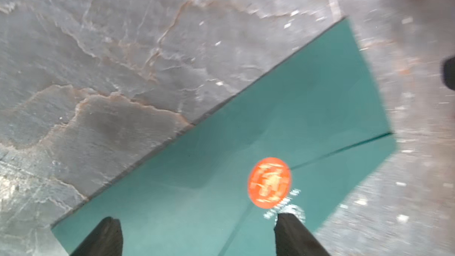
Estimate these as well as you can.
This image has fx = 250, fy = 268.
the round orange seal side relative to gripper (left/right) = right
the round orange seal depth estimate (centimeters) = 16.4
